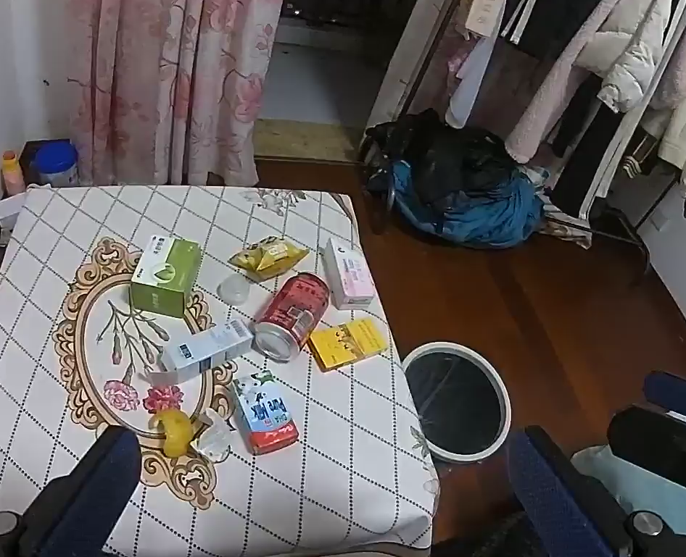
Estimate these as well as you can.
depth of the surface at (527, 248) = 166 cm
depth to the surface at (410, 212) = 140 cm
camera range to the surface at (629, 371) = 138 cm
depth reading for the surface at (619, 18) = 90 cm
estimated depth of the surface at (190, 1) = 90 cm
